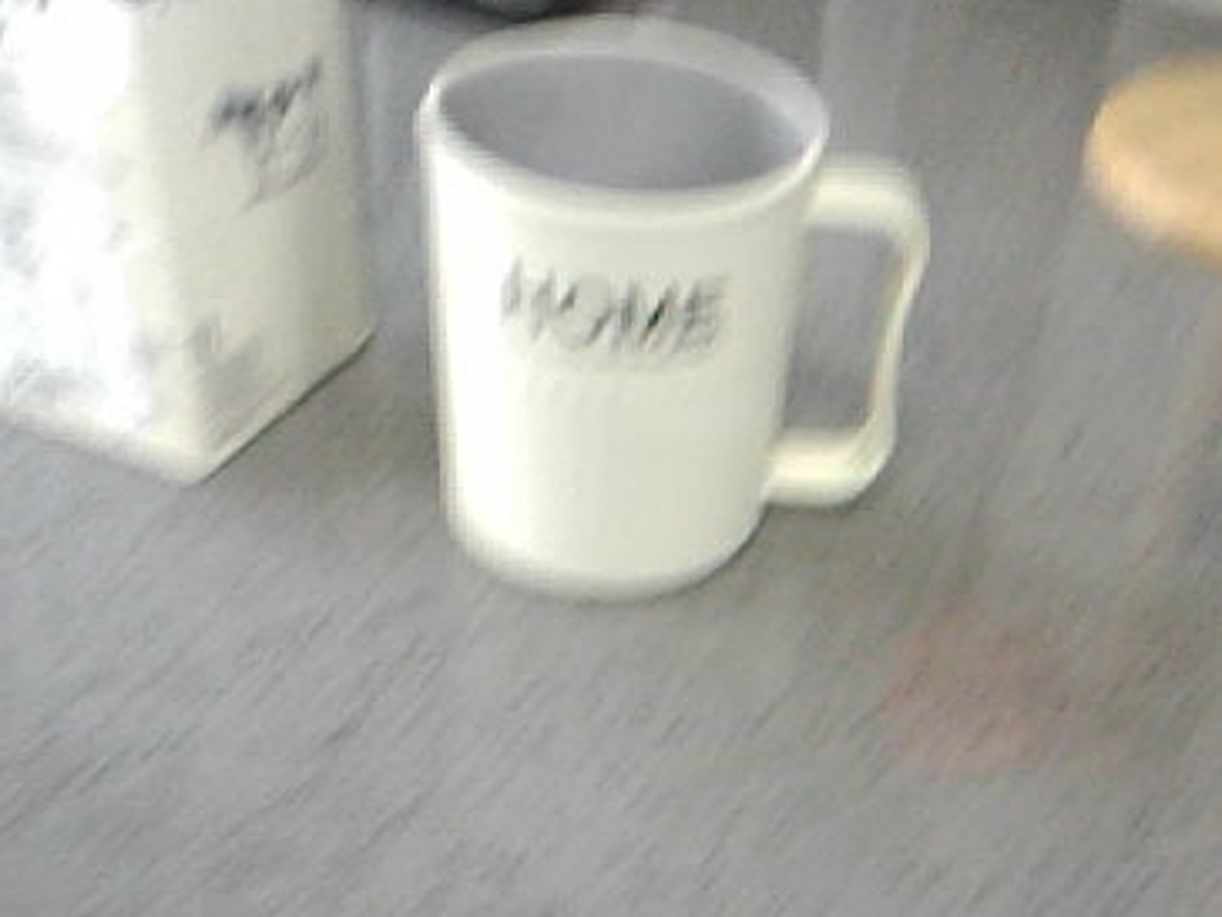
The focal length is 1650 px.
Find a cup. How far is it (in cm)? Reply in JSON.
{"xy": [629, 172], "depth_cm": 40.3}
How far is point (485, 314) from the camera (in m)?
0.34
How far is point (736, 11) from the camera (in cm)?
62.2
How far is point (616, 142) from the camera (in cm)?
39.8
